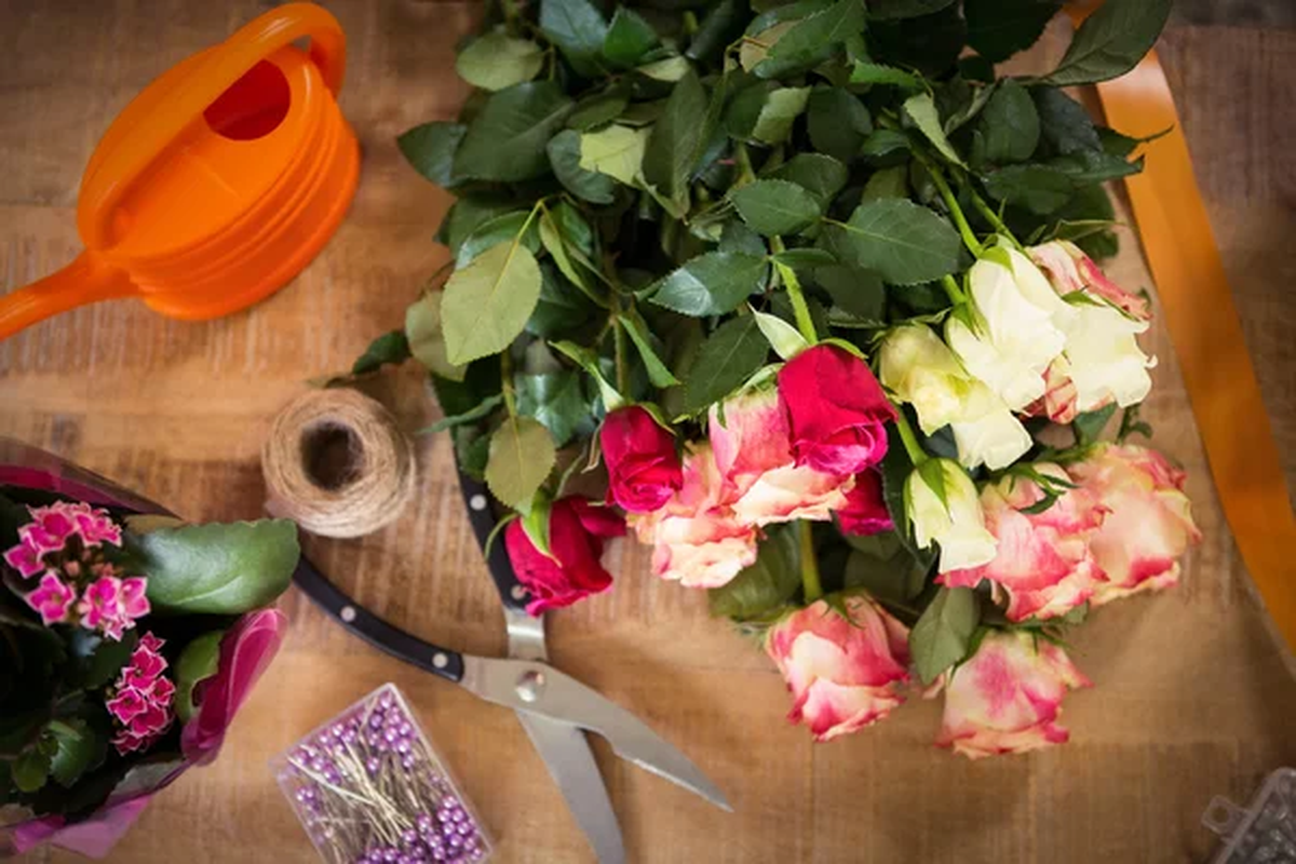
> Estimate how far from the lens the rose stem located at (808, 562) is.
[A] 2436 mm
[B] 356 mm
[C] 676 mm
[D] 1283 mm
[C]
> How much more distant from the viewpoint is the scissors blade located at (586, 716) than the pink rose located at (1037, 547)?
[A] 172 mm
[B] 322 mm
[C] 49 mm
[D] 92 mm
[D]
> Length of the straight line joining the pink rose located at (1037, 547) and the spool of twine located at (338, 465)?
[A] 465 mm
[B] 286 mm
[B]
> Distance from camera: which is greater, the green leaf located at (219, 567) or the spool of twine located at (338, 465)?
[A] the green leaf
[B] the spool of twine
[B]
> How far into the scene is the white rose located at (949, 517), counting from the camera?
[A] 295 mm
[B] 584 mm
[B]
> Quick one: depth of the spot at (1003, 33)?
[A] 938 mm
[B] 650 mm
[B]
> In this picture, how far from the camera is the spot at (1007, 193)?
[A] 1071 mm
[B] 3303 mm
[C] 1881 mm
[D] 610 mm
[D]
